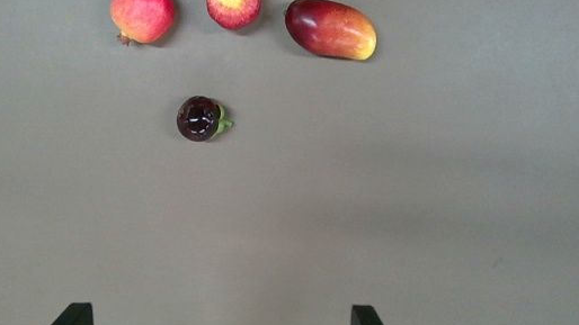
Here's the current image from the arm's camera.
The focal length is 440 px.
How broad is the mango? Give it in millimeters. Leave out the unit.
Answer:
66
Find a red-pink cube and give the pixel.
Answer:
Red-pink cube not visible
